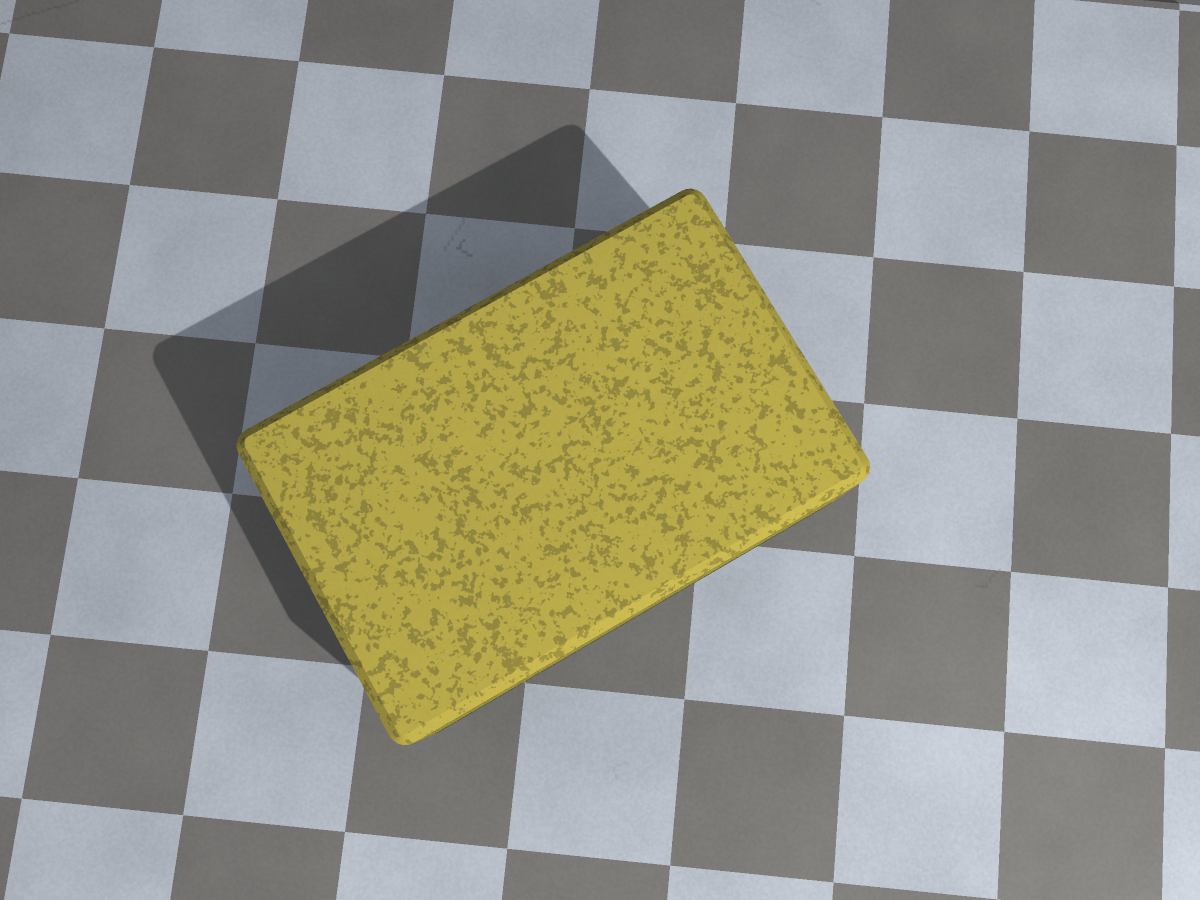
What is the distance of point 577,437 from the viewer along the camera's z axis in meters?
0.235

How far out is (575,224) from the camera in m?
0.282

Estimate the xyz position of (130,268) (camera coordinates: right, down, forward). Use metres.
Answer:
(-0.106, -0.041, 0.280)

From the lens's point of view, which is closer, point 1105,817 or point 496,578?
point 496,578

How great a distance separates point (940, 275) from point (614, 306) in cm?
8.6

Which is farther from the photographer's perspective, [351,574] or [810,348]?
[810,348]

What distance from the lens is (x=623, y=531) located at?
23.2cm

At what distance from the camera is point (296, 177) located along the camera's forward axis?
0.284 metres

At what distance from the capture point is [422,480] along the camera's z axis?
234mm

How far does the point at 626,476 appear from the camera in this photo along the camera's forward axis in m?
0.234

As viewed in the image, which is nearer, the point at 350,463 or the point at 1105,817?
the point at 350,463

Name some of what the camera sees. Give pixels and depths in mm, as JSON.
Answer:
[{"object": "sponge", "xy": [550, 464], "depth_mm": 234}]

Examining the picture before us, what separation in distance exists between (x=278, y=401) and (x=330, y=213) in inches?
1.78

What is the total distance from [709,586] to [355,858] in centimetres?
9.4

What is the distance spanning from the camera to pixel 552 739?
0.861 ft

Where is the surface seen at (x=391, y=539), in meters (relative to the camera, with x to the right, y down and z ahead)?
(-0.039, 0.017, 0.232)

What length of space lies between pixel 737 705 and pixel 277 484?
10.7 centimetres

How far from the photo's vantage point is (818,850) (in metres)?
0.259
